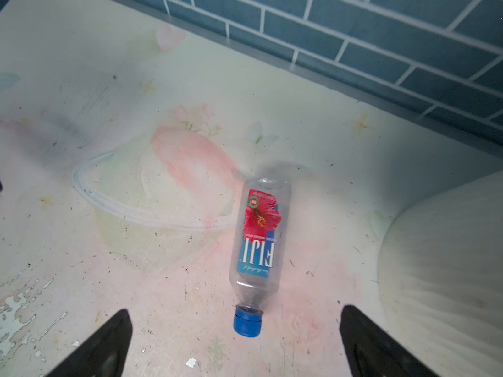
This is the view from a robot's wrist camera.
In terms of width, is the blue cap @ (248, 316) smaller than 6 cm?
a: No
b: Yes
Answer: b: Yes
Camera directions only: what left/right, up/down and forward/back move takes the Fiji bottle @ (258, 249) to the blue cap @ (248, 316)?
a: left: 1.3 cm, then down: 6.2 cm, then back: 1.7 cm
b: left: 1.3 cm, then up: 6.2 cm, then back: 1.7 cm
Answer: a: left: 1.3 cm, then down: 6.2 cm, then back: 1.7 cm
